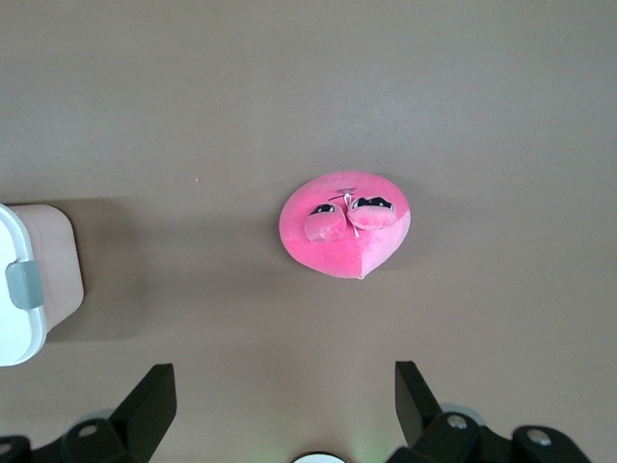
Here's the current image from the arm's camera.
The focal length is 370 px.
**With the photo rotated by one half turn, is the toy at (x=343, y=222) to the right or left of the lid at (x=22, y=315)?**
left

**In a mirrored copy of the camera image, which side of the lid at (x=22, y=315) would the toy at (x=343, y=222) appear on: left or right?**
left

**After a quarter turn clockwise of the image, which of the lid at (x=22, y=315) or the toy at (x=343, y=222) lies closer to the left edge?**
the lid

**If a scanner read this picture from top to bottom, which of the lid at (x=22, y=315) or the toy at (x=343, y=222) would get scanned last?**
the lid

